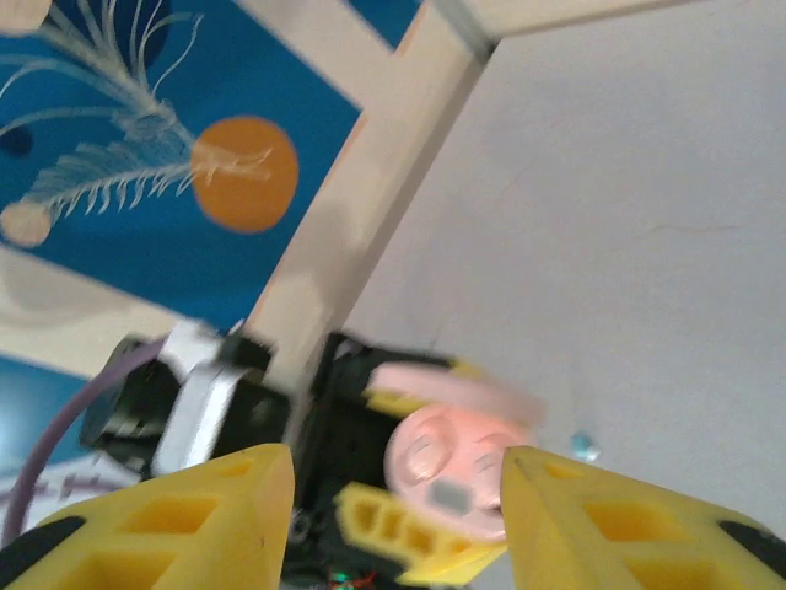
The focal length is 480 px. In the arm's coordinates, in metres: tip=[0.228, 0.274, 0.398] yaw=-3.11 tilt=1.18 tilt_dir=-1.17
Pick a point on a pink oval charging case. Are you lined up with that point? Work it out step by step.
Pink oval charging case: at (446, 449)
Spot straight below the gripper: (758, 571)
Error right in the picture ≈ -0.038 m
Error up in the picture ≈ 0.025 m
Picture right, in the arm's axes = (cos(yaw), sin(yaw)) = (cos(-3.11), sin(-3.11)) = (-1.000, -0.032)
Picture up, in the arm's axes = (-sin(yaw), cos(yaw)) = (0.032, -1.000)
Move = error right × picture right + error up × picture up = -0.038 × (-1.000, -0.032) + 0.025 × (0.032, -1.000) = (0.039, -0.024) m
Goal = tip + move = (0.228, 0.274) + (0.039, -0.024) = (0.267, 0.250) m
Distance to move = √(0.039² + (-0.024)²) = 0.046 m
Lined up (within 0.02 m)? 0.046 ≥ 0.02, so no
